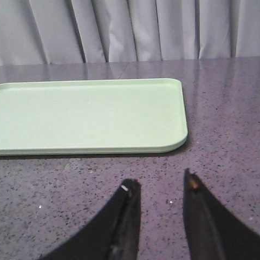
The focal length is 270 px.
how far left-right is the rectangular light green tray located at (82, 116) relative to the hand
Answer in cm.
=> Left 11.6 centimetres
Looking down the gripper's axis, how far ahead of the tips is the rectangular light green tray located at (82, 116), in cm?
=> 28.3 centimetres
